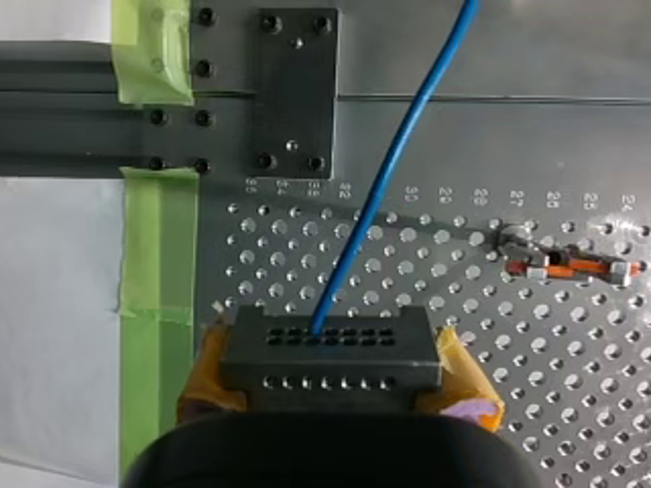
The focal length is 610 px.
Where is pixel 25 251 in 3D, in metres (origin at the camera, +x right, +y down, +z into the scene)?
(-0.203, 0.005, 0.415)

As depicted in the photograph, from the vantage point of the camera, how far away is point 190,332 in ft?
1.301

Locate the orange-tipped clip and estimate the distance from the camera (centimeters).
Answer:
(564, 271), 20.3 centimeters

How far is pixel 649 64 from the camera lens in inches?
13.44

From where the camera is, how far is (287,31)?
0.369 meters

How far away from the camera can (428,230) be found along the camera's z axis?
1.205ft

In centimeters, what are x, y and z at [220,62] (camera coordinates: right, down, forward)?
(-6.5, -11.2, 38.1)

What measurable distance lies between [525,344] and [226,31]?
0.261 m

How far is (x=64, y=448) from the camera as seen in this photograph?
1.374ft

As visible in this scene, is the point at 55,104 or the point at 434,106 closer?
the point at 434,106

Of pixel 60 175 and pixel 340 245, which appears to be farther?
pixel 60 175

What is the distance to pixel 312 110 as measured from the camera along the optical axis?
370mm

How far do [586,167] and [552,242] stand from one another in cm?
4.6

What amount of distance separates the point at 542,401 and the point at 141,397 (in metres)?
0.255

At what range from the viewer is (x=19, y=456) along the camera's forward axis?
42.7 cm

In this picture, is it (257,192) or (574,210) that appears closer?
(574,210)

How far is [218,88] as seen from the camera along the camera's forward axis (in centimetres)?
38.2

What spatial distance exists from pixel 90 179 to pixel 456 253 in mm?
240

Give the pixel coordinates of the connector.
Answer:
(332, 352)
